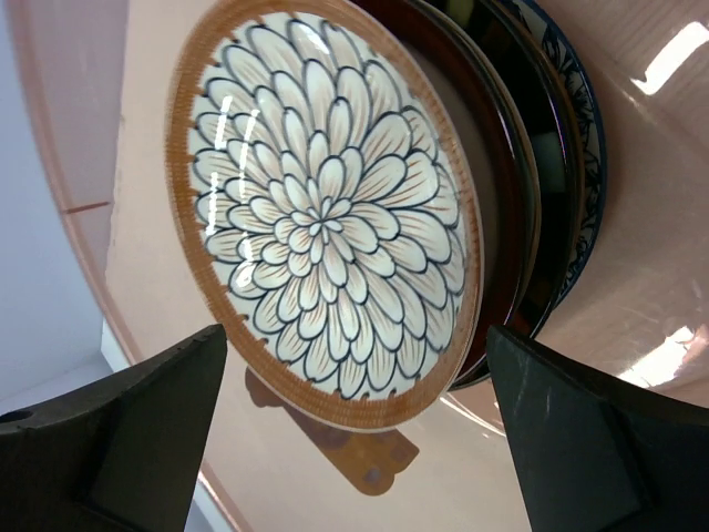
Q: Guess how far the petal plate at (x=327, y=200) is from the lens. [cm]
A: Estimated at 21.4 centimetres.
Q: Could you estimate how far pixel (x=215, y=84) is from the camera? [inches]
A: It's about 8.6 inches away.
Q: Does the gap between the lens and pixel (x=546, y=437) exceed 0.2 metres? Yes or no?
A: No.
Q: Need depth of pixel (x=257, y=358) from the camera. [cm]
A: 26.8 centimetres.
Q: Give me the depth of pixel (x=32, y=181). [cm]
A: 52.0 centimetres from the camera.
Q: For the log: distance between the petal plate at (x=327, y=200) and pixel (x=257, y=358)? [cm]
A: Best guess: 11.4 centimetres.
